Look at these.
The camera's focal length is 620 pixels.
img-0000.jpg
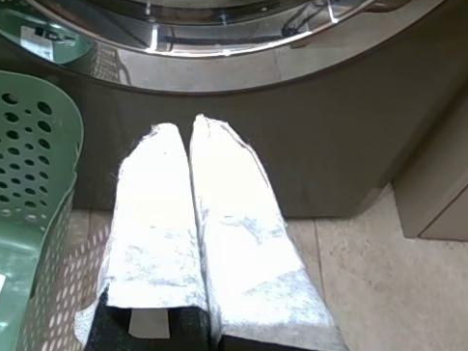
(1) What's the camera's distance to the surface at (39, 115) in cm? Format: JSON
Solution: {"result_cm": 63.9}
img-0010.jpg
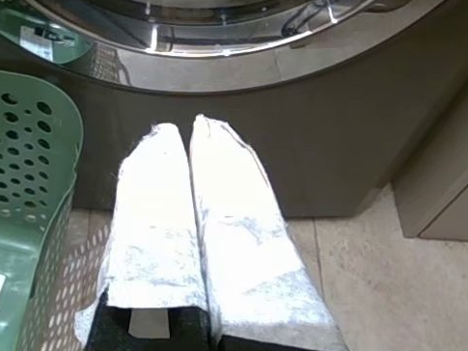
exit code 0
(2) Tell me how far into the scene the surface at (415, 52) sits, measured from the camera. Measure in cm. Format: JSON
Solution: {"result_cm": 64.2}
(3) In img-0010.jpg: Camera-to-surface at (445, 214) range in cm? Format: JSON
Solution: {"result_cm": 88.2}
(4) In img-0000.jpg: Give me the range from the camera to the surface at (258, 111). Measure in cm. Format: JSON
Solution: {"result_cm": 68.8}
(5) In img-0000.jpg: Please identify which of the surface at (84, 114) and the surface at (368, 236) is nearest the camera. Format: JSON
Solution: {"result": "surface at (84, 114)"}
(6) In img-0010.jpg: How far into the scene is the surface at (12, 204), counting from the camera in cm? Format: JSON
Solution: {"result_cm": 77.3}
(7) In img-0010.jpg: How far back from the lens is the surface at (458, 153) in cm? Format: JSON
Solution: {"result_cm": 80.7}
